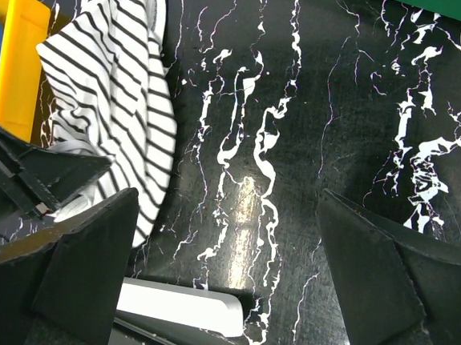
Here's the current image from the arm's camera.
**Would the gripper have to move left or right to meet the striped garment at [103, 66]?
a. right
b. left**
b.

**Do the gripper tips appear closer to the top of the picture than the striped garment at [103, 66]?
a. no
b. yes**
a.

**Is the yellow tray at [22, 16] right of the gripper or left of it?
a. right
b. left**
b.

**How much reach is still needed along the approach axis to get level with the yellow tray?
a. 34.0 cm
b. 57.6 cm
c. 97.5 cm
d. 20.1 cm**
a.

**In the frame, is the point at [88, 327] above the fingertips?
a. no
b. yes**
a.

